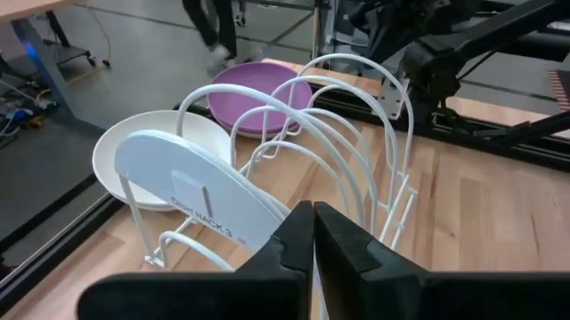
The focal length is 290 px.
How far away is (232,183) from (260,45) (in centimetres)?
308.8

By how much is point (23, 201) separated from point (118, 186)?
160.4cm

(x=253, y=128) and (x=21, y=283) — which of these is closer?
(x=21, y=283)

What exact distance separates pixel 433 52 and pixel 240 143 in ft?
1.12

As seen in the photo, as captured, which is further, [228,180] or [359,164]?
[359,164]

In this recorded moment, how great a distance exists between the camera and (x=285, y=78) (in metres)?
0.59

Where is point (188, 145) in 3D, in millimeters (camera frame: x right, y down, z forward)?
(-51, -9, 147)

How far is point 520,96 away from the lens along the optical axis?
7.540 feet

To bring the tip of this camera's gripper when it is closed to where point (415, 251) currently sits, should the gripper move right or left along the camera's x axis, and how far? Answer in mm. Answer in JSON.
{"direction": "right", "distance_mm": 153}

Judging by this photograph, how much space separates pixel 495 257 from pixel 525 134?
241 mm

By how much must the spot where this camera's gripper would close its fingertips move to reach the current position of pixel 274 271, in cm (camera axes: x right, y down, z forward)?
(-1.3, 0.3, -5.3)

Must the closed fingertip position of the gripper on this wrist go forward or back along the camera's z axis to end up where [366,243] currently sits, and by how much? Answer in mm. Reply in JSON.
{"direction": "back", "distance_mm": 39}

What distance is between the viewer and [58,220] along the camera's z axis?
1.41 metres

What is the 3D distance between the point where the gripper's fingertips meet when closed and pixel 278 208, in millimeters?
35

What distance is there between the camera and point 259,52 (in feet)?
9.32

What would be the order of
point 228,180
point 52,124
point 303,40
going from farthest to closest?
point 303,40, point 52,124, point 228,180

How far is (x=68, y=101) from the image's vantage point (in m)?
1.86

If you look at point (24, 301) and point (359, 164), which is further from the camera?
point (359, 164)

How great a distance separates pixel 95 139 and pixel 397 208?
2020 millimetres

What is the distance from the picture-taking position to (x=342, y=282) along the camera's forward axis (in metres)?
0.07

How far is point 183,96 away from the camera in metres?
2.26

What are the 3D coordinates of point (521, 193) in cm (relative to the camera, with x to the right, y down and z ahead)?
(36.1, 4.7, 44.0)

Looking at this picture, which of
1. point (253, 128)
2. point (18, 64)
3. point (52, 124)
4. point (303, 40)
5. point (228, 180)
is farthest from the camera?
point (303, 40)

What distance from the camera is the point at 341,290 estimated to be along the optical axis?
0.233ft

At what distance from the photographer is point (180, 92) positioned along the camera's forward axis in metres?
2.31

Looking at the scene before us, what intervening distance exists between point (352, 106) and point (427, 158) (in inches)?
7.04

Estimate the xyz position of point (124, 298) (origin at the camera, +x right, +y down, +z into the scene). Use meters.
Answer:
(-0.020, 0.016, 0.035)
